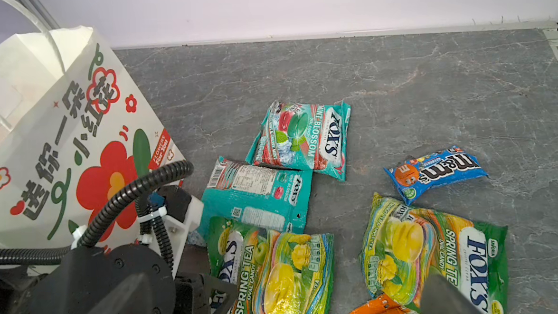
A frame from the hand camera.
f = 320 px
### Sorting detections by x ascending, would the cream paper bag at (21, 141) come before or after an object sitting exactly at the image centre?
Before.

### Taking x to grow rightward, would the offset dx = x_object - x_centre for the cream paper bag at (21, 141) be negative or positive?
Negative.

